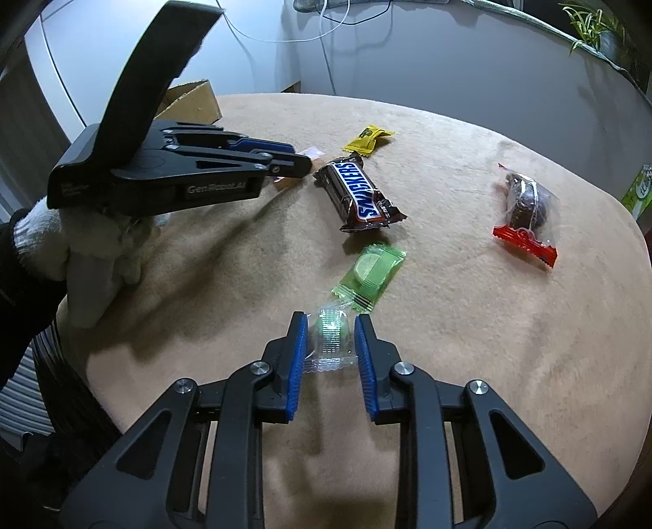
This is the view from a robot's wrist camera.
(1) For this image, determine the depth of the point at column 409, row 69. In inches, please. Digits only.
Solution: 19.1
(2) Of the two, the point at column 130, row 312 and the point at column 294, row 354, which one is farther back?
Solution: point at column 130, row 312
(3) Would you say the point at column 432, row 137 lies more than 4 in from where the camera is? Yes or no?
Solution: yes
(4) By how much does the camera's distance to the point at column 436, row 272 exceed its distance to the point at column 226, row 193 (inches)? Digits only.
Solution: 1.0
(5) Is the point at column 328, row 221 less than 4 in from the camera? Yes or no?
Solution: no
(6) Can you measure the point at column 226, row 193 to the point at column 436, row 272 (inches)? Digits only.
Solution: 4.9
